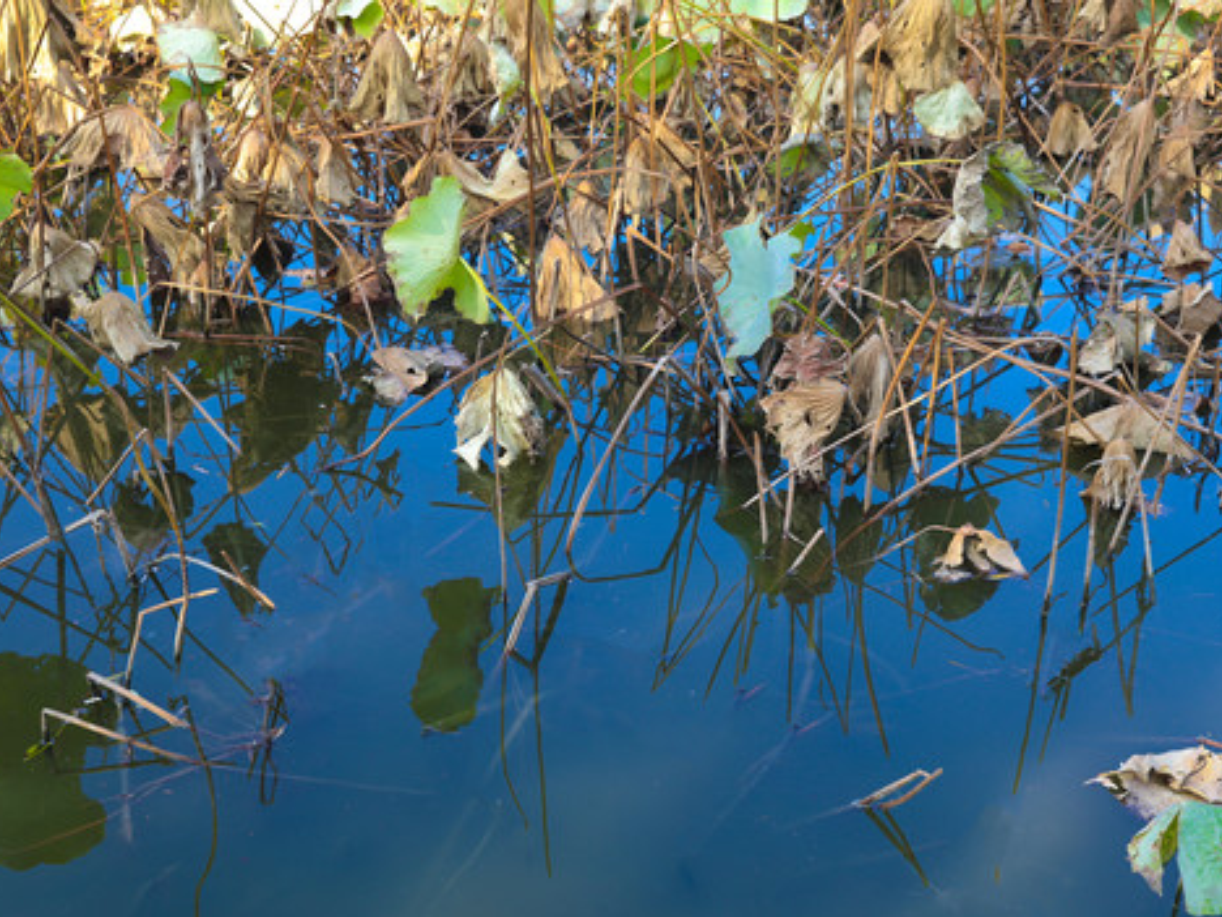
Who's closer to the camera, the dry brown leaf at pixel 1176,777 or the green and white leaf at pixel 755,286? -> The dry brown leaf.
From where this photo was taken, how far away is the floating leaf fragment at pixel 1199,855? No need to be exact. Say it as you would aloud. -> Two hundred forty-four centimetres.
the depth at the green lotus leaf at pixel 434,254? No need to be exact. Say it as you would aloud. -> Three hundred forty centimetres.
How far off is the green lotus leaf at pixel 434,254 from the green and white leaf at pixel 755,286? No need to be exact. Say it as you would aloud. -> Fifty-seven centimetres.
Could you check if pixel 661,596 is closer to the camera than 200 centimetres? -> No.
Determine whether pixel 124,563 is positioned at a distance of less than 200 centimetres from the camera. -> No.
